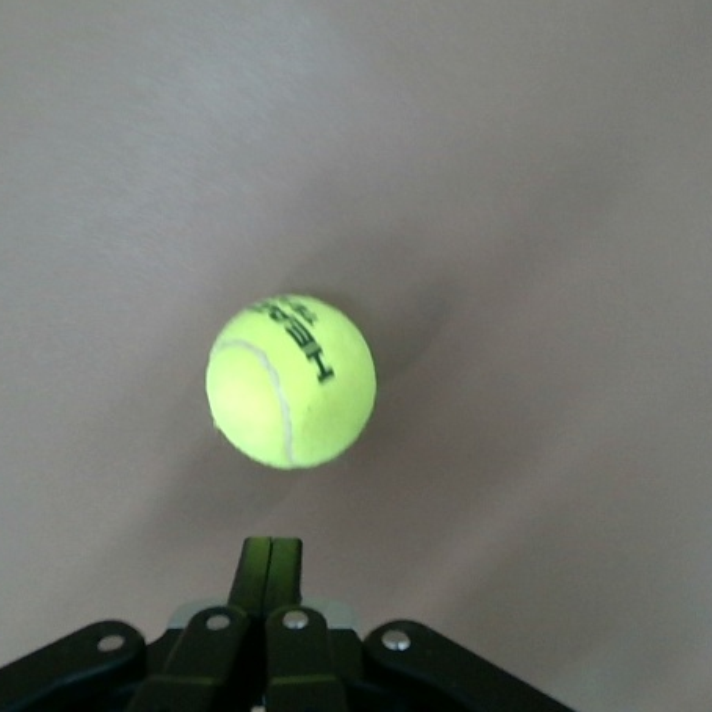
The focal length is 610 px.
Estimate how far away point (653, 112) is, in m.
0.257
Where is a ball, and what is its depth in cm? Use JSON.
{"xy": [292, 378], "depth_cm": 21.1}
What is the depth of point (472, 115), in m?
0.252
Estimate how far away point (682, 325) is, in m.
0.275
